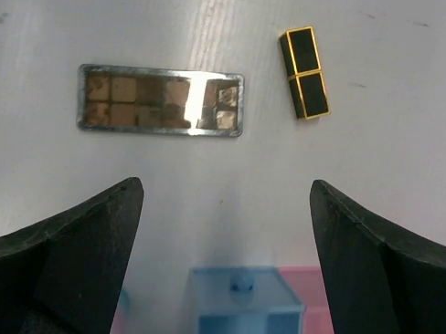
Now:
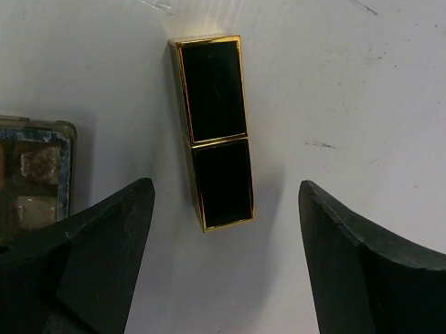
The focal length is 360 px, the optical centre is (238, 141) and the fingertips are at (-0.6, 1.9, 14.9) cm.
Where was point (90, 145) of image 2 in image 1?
[248, 87]
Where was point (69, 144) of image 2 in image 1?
[241, 83]
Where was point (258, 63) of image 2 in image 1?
[320, 42]
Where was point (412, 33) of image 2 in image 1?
[397, 24]
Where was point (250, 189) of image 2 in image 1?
[324, 97]
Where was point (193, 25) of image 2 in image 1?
[289, 28]
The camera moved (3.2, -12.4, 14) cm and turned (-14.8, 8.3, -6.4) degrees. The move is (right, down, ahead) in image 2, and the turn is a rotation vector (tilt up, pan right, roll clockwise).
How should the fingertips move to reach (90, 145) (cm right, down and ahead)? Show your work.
Same point in image 1: (248, 87)
Lens distortion: small
Without the rotation = (248, 87) rotated by (14.8, -8.3, 6.4) degrees = (206, -16)
Shift in y = -16 - 145 = -161 px
Pixels from centre = -16 - 141 = -157 px
Depth = (focal length · move down - pixels from centre · move ahead) / shift = (360 · (-12.4) - (-157) · 14) / (-161) = (-4464 - (-2198)) / (-161) = -2266 / (-161) = 14.1 cm
Right of the camera = (x - centre x) · depth / focal length = (90 - 238) · 14.1 / 360 = -5.8 cm
Down from the camera = (y - centre y) · depth / focal length = (145 - 141) · 14.1 / 360 = 0.2 cm
Offset = (right, down, depth) - fingertips = (-5.8, 0.2, 14.1) - (-0.6, 1.9, 14.9) = (-5.2, -1.7, -0.8) cm
Between the fingers? no
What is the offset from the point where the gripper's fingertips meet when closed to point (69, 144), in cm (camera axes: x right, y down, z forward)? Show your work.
Same point in image 1: (241, 83)
Lens distortion: small
Without the rotation = (241, 83) rotated by (14.8, -8.3, 6.4) degrees = (199, -22)
Shift in y = -22 - 144 = -166 px
Pixels from centre = -22 - 141 = -163 px
Depth = (focal length · move down - pixels from centre · move ahead) / shift = (360 · (-12.4) - (-163) · 14) / (-166) = (-4464 - (-2282)) / (-166) = -2182 / (-166) = 13.1 cm
Right of the camera = (x - centre x) · depth / focal length = (69 - 238) · 13.1 / 360 = -6.1 cm
Down from the camera = (y - centre y) · depth / focal length = (144 - 141) · 13.1 / 360 = 0.1 cm
Offset = (right, down, depth) - fingertips = (-6.1, 0.1, 13.1) - (-0.6, 1.9, 14.9) = (-5.5, -1.8, -1.8) cm
Between the fingers? no
